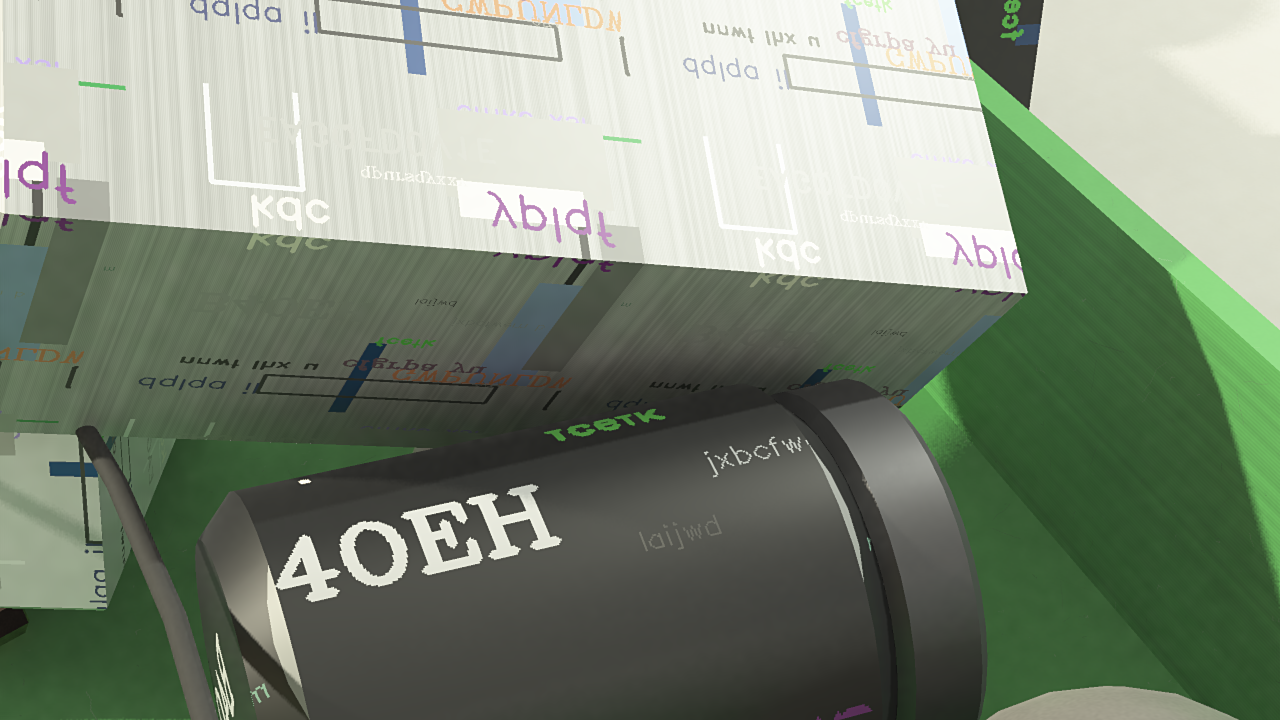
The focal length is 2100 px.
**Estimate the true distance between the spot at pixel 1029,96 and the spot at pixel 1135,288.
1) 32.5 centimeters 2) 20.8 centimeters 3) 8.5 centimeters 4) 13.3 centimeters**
4) 13.3 centimeters

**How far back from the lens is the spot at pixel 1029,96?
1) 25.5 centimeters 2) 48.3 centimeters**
2) 48.3 centimeters

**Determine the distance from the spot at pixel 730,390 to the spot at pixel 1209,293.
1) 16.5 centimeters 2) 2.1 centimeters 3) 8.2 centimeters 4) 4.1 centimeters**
3) 8.2 centimeters

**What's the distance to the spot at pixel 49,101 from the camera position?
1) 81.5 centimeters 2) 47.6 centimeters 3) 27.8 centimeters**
3) 27.8 centimeters

